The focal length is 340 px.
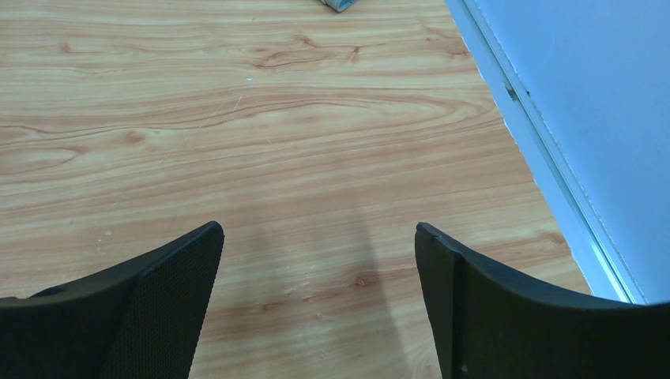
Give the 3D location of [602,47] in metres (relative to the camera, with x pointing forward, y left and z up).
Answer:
(0.276, -0.222, 0.115)

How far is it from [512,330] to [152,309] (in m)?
0.089

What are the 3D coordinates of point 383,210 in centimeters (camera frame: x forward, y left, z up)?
(21.4, -3.2, -1.4)

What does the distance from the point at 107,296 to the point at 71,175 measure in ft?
0.497

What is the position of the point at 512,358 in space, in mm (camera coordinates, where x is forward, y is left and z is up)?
(70, -38, -36)

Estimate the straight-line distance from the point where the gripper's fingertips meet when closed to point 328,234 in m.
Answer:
0.052

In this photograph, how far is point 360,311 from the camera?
185 millimetres

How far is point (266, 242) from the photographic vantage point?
192mm

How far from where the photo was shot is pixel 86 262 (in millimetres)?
171

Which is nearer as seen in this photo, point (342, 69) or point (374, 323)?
point (374, 323)

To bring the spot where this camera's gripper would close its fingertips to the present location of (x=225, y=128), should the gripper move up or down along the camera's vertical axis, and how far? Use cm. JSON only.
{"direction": "up", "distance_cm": 5.7}

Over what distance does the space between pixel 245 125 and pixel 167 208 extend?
0.071m

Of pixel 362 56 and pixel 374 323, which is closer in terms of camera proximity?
pixel 374 323

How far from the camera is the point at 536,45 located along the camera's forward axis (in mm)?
330

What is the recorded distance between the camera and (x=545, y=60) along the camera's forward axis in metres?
0.325

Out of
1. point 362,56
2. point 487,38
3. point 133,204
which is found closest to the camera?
point 133,204

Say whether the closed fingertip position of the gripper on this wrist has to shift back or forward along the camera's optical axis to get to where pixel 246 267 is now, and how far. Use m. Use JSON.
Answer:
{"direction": "forward", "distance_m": 0.035}

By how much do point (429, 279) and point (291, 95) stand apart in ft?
0.531

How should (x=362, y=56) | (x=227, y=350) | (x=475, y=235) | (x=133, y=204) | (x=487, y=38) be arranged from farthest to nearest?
(x=487, y=38) → (x=362, y=56) → (x=475, y=235) → (x=133, y=204) → (x=227, y=350)

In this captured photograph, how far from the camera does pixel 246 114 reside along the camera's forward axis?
0.225 meters

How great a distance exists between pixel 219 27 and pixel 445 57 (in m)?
0.182

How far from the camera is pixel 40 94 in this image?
0.670ft

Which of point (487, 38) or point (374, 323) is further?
point (487, 38)

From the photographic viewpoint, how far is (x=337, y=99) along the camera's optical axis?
0.243 metres

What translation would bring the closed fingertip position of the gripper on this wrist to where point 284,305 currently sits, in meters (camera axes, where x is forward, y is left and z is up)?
(0.031, 0.019, -0.043)

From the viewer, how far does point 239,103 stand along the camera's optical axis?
22.7 centimetres

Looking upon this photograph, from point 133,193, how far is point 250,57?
0.125 meters
